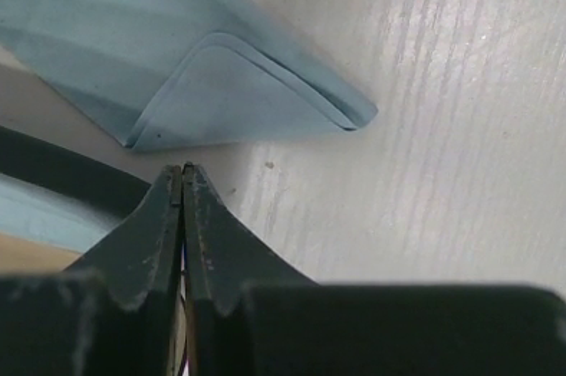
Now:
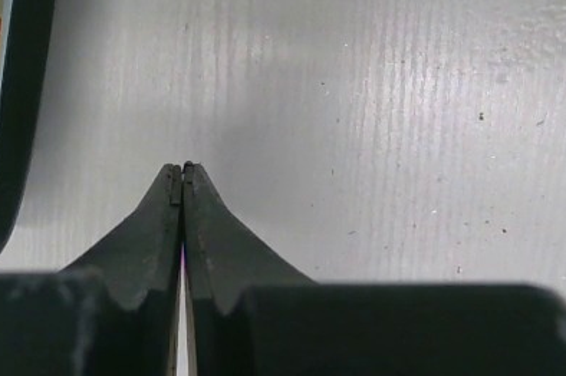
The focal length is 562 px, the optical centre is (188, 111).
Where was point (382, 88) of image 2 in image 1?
hidden
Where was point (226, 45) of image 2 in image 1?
hidden
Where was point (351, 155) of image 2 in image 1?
out of view
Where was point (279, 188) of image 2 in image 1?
out of view
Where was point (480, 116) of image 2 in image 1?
out of view
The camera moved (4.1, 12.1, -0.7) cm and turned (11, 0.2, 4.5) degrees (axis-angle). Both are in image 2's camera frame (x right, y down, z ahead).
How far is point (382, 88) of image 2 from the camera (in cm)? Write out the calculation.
Same point in image 1: hidden, so can't triangulate
Depth by eye ≈ 18.1 cm
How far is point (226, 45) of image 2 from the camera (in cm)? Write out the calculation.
Same point in image 1: hidden, so can't triangulate
Depth by eye ≈ 19.0 cm
